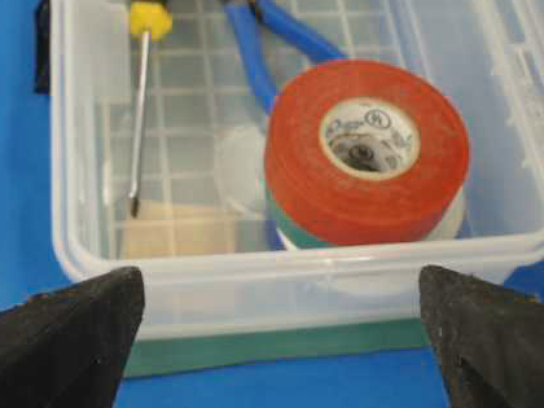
### Give me the range from the camera to the spot at pixel (82, 275). In millimetres, please.
262

### What is the distance between the camera and the spot at pixel (162, 214) (millimetres)?
367

### How far does the spot at pixel (55, 277) lie from the point of view of this shot (millimetres)?
347

### How far does the camera sit from the spot at pixel (413, 200) (millimetres)?
290

### How far from the spot at pixel (162, 214) is the spot at pixel (158, 176) (millimetres)?
20

